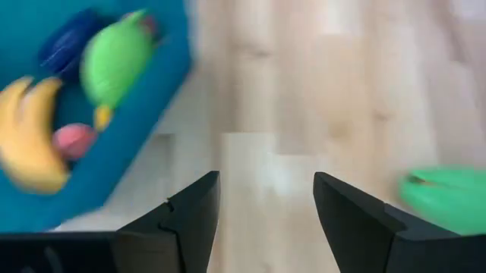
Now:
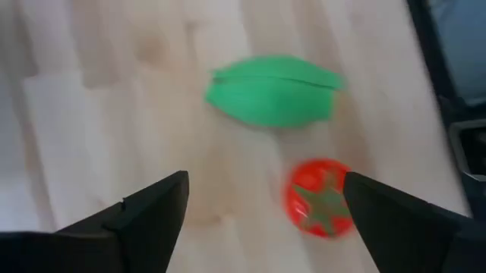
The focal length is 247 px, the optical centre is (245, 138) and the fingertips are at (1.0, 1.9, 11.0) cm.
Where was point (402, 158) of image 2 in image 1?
out of view
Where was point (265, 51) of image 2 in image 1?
[453, 162]
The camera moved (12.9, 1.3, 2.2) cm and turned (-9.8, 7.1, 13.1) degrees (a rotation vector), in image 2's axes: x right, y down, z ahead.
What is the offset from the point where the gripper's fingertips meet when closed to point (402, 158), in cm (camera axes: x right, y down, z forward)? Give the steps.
Match in image 1: out of view, so can't triangulate
Depth by eye ≈ 20.5 cm
Right of the camera ≈ 13.2 cm
Down from the camera ≈ 1.6 cm
Offset = (right, down, depth) - fingertips = (13.2, 1.6, 20.5) - (1.0, 1.9, 11.0) = (12.2, -0.3, 9.5) cm
Would closing now pinch that exact spot? no
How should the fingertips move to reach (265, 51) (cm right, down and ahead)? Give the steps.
Match in image 1: (453, 162)
Lens distortion: small
Without the rotation = (453, 162) rotated by (9.8, -7.1, -13.1) degrees = (403, 79)
Disparity in x = 403 - 265 = 138 px
Pixels from centre = 403 - 245 = 158 px
Depth = (focal length * move right - pixels from centre * move ahead) / disparity = (247 * 12.9 - 158 * 2.2) / 138 = (3186.3 - 347.6) / 138 = 2838.7 / 138 = 20.6 cm
Right of the camera = (x - centre x) * depth / focal length = (265 - 245) * 20.6 / 247 = 1.7 cm
Down from the camera = (y - centre y) * depth / focal length = (51 - 138) * 20.6 / 247 = -7.3 cm
Offset = (right, down, depth) - fingertips = (1.7, -7.3, 20.6) - (1.0, 1.9, 11.0) = (0.7, -9.2, 9.6) cm
Would closing now pinch that exact spot? no
